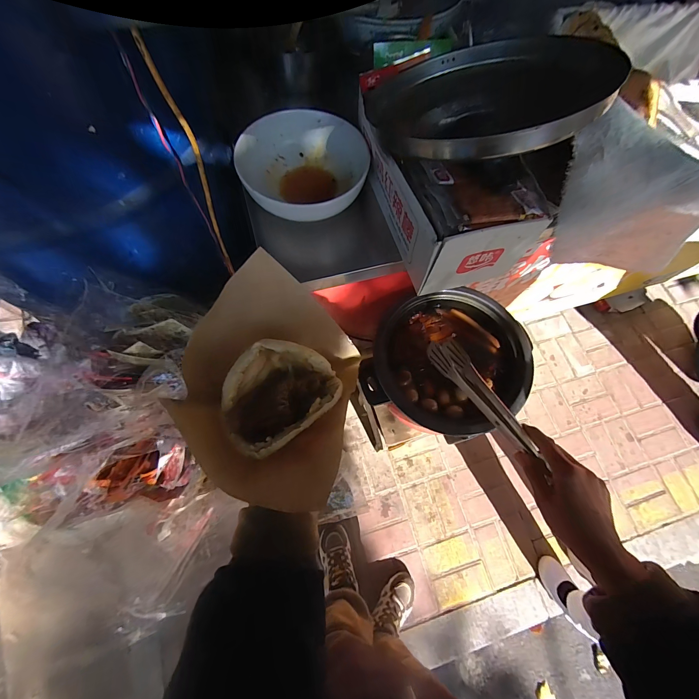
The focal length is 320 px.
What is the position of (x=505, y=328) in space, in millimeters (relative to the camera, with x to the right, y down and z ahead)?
(345, -48, 702)

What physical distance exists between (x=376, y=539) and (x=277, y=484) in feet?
3.171

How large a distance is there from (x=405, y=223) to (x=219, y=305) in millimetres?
264

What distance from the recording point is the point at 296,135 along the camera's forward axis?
0.523 meters

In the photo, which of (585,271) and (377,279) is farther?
(585,271)

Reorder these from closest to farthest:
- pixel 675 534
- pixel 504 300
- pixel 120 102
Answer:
1. pixel 120 102
2. pixel 504 300
3. pixel 675 534

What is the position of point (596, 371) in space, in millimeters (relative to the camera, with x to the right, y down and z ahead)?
(1075, 96, 1381)

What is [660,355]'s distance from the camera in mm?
1414

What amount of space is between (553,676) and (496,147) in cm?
164.7

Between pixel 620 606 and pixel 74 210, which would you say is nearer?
pixel 620 606

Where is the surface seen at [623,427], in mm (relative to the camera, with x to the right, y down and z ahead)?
(1125, 317, 1301)

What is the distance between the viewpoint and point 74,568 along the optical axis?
99.6cm

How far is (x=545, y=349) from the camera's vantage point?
55.05 inches

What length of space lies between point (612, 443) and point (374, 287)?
1.255 metres

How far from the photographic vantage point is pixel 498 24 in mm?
741

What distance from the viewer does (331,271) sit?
600 mm

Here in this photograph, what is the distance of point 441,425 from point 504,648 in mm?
1121

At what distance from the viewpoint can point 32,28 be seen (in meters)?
0.267

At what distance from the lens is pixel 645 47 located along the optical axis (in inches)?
25.29

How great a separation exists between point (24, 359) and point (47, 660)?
105.8 cm

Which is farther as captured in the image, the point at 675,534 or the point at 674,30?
the point at 675,534

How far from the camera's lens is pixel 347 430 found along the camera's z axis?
1.220 meters

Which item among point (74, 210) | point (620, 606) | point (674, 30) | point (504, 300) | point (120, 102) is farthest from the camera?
point (504, 300)
